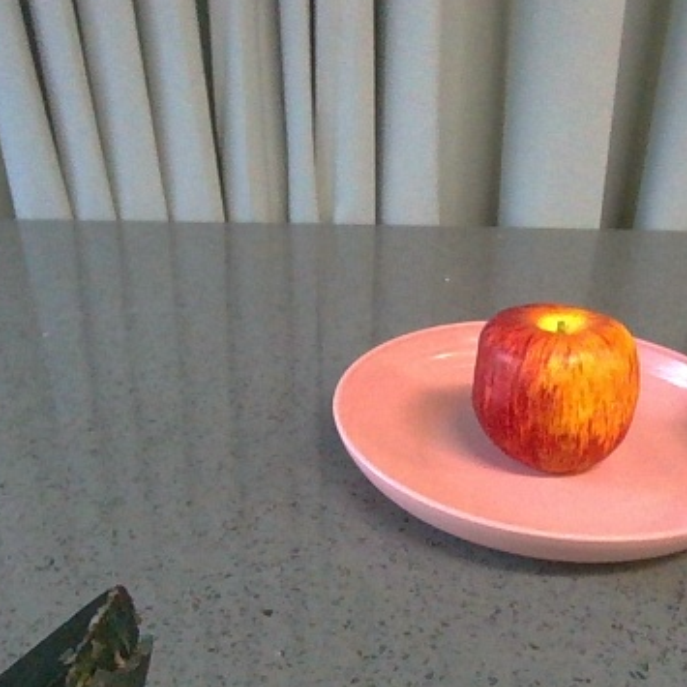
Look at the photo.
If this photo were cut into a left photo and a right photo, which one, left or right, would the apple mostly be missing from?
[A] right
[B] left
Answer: B
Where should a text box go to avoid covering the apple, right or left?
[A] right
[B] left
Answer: B
